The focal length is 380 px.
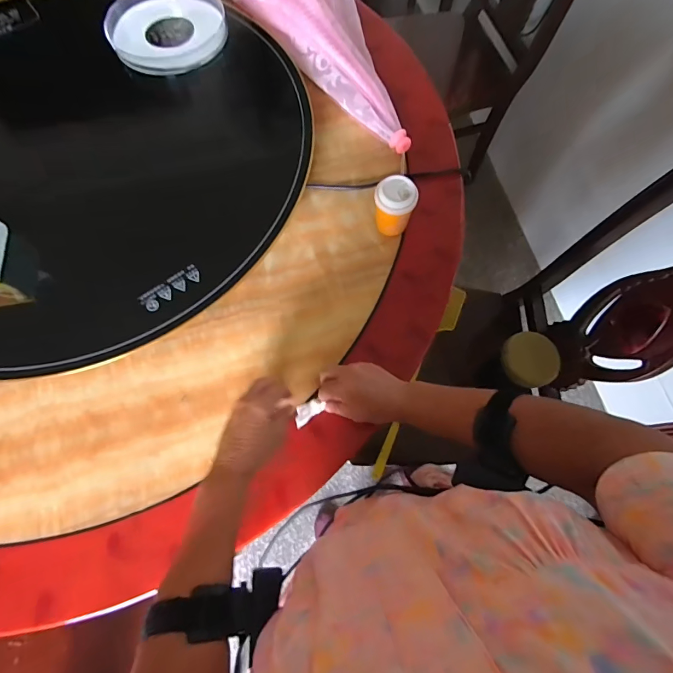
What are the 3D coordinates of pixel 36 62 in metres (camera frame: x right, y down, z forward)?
(-0.583, -0.532, 0.742)

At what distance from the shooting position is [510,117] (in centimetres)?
125.0

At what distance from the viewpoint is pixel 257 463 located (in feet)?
1.308

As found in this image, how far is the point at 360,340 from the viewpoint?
1.765ft

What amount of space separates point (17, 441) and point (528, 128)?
4.916ft

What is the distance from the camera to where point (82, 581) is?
17.42 inches

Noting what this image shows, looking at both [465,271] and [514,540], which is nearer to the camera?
[514,540]

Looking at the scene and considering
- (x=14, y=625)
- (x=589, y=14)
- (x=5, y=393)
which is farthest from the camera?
(x=589, y=14)

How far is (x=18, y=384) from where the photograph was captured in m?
0.519

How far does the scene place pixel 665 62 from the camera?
0.853 m

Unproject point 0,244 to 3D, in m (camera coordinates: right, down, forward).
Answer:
(-0.456, -0.125, 0.522)

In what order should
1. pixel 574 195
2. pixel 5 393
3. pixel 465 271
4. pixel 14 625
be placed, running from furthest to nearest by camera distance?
pixel 465 271 > pixel 574 195 > pixel 5 393 > pixel 14 625

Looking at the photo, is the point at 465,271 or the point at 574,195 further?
the point at 465,271

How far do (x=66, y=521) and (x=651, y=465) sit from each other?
587 mm

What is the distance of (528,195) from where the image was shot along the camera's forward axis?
134.6cm

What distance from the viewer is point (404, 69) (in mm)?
672

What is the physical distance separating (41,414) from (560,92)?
1.434 m

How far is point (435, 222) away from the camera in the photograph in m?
0.593

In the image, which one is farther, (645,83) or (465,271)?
(465,271)

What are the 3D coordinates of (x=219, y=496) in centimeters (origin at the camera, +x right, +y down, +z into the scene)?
(-11.3, 15.5, 37.3)

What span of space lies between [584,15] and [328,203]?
0.933 m

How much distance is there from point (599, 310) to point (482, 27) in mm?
1092

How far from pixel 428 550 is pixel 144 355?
1.444 feet
